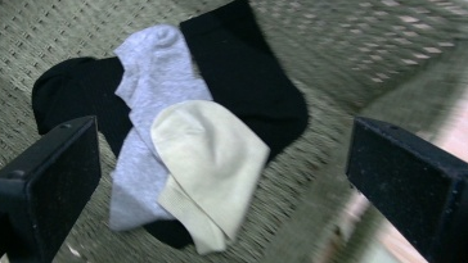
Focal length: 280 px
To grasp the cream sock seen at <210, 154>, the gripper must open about 8.1 cm.
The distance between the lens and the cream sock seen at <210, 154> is 22.7 cm.
